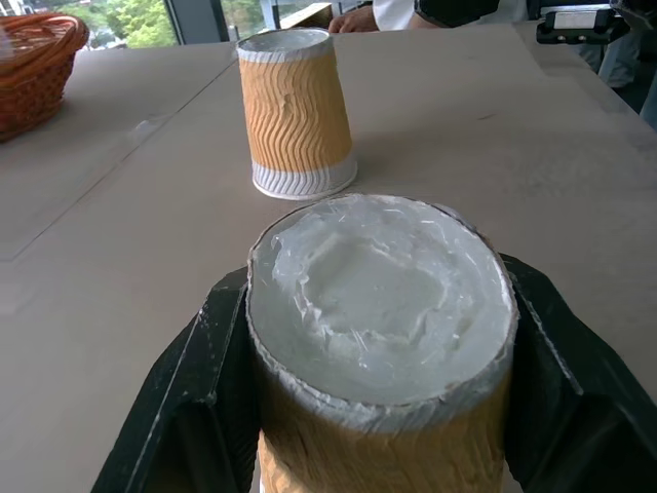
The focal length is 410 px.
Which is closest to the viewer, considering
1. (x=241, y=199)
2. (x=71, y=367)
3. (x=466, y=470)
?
(x=466, y=470)

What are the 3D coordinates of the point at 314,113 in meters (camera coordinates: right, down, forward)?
(-0.008, -0.072, 0.216)

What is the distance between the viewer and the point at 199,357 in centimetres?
6.4

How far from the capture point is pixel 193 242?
22.0cm

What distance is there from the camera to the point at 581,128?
0.272 meters

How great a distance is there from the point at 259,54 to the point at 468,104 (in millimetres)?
193

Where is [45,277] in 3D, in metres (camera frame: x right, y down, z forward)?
(-0.150, 0.016, 0.211)

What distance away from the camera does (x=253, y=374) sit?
0.238 ft

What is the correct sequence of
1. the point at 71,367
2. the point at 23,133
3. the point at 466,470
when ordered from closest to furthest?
the point at 466,470 → the point at 71,367 → the point at 23,133

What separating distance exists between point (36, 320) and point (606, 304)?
249 mm

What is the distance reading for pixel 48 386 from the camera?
0.516 ft

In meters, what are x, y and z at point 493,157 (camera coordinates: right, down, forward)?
(0.104, -0.057, 0.256)

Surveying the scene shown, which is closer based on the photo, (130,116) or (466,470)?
(466,470)

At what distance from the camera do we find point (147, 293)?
193 millimetres

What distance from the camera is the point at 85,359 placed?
0.543ft

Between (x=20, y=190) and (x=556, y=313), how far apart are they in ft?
1.152

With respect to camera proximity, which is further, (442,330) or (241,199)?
(241,199)

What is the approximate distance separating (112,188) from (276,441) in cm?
26.3

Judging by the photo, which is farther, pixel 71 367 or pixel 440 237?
pixel 71 367

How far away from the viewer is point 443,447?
61 mm

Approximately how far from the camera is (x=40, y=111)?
0.384 m

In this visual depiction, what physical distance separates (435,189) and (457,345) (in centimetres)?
18.4

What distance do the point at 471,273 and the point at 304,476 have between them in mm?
46
